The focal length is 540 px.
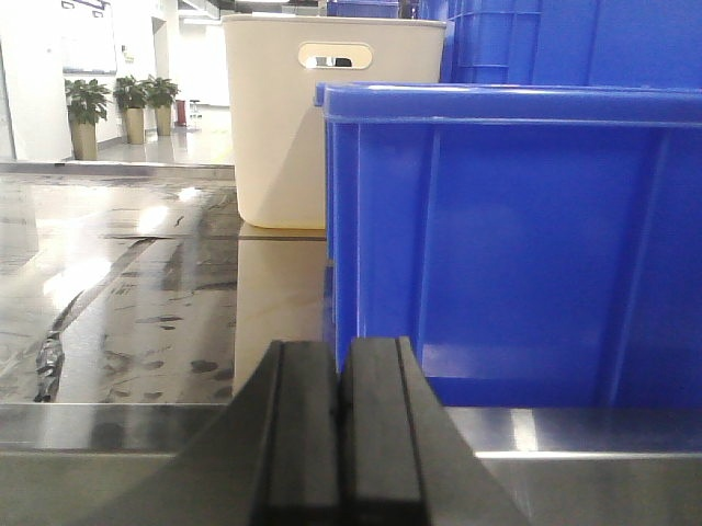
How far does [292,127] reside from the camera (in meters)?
0.58

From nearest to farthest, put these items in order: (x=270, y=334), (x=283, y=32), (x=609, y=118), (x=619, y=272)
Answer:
(x=609, y=118)
(x=619, y=272)
(x=270, y=334)
(x=283, y=32)

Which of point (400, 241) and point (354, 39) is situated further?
point (354, 39)

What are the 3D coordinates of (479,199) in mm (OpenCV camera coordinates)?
(66, -18, 250)

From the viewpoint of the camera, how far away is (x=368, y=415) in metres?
0.08

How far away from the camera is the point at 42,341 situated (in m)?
0.37

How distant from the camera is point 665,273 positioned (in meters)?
0.26

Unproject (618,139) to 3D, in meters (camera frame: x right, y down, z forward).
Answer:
(0.124, -0.044, 0.240)

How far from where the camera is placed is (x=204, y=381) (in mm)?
324

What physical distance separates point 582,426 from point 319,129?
16.03 inches

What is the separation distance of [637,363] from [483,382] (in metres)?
0.08

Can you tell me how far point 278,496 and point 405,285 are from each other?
19.8 cm

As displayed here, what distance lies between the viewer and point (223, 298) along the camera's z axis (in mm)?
448

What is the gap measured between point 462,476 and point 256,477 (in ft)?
0.09

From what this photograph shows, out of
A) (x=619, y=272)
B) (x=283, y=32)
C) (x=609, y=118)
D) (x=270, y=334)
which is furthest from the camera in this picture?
(x=283, y=32)

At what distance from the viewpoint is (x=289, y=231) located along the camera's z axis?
0.62 metres

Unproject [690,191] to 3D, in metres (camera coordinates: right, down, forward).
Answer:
(0.162, -0.022, 0.250)

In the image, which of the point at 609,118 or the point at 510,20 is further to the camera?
the point at 510,20

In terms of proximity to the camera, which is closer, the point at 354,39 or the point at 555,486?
the point at 555,486

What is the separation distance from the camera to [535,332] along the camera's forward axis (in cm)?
27.0

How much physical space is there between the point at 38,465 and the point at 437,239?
205 mm

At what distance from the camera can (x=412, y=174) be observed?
246 millimetres

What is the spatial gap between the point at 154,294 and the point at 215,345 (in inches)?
4.43
